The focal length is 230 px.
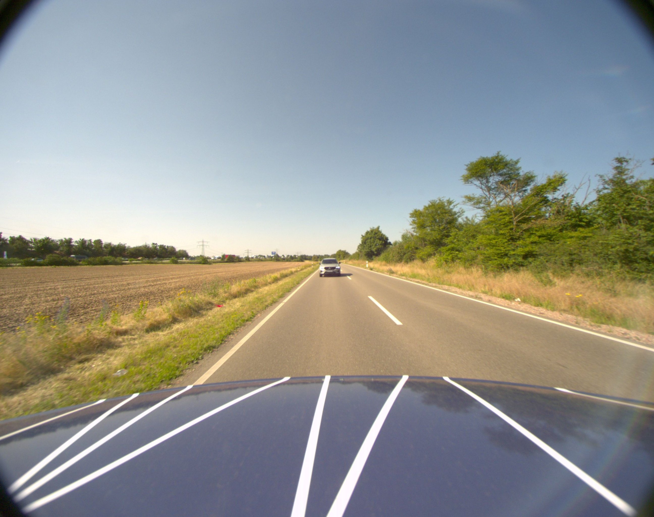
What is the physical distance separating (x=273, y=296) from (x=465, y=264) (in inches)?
485

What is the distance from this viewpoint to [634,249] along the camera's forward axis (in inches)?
261

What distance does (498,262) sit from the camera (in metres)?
11.7

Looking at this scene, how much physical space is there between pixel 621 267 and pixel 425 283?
7929mm

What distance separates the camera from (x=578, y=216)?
10.3 m

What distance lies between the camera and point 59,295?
518 inches

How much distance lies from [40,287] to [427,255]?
104 feet

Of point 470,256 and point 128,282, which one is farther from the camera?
point 128,282

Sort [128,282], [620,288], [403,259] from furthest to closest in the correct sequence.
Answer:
[403,259], [128,282], [620,288]

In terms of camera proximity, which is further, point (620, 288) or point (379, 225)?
point (379, 225)

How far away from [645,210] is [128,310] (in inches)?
732

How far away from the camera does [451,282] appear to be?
40.5 ft

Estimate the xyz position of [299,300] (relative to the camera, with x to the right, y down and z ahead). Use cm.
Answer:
(-117, 162, 936)

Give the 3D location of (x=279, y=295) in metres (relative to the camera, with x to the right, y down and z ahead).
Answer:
(-2.21, 1.60, 10.50)

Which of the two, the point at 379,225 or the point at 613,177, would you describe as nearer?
the point at 613,177

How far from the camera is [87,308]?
9558 millimetres

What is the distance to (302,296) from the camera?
10.5m

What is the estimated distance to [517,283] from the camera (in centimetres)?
1000

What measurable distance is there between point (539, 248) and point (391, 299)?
286 inches

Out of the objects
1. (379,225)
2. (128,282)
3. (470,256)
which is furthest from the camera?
(379,225)

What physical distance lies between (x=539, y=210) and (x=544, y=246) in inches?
83.0

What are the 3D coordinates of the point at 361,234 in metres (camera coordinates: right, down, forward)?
(7.22, -5.90, 50.18)

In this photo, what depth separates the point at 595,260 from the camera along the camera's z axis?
27.4 ft
